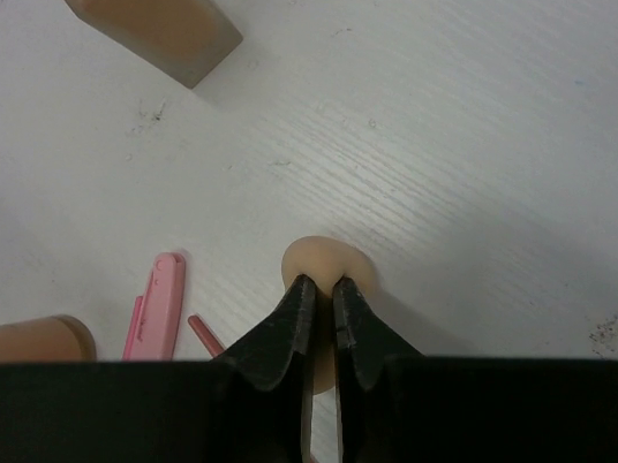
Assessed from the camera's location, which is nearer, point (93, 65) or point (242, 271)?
point (242, 271)

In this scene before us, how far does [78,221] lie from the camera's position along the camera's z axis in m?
0.201

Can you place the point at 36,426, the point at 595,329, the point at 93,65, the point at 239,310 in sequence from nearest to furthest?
the point at 36,426 < the point at 595,329 < the point at 239,310 < the point at 93,65

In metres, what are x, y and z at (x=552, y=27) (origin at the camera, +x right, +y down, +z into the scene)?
(0.086, -0.072, 0.154)

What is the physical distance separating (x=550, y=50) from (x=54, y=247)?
0.215m

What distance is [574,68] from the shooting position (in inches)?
5.98

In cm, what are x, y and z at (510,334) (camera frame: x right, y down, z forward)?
(7.0, 3.6, 15.5)

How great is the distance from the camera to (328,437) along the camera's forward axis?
17.0 centimetres

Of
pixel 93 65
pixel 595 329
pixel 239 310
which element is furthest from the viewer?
pixel 93 65

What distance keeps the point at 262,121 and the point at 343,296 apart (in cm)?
8.9

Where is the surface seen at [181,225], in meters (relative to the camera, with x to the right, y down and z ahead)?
(-0.052, -0.003, 0.188)

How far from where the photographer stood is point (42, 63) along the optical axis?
0.209m

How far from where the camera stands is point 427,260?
16.3cm

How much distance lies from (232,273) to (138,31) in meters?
0.092

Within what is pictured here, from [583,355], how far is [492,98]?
0.307 ft

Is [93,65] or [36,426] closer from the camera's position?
[36,426]

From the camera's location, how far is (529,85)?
0.155 m

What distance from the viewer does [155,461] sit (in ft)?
0.108

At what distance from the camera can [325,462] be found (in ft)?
0.557

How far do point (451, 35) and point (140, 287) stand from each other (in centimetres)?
15.8

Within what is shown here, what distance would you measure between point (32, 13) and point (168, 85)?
82 mm

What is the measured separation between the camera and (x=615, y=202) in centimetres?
14.8

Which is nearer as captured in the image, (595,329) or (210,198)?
(595,329)
